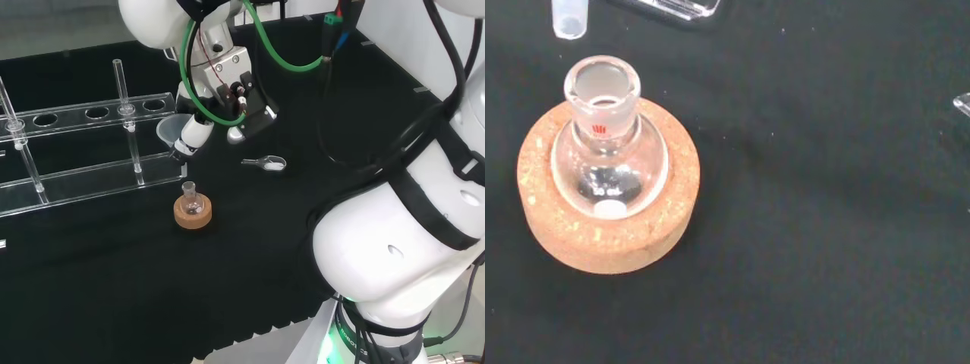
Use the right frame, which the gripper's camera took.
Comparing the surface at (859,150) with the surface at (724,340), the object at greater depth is the surface at (859,150).
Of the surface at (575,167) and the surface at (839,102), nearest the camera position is the surface at (575,167).
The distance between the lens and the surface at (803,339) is 313 millimeters.
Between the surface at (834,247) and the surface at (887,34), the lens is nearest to the surface at (834,247).
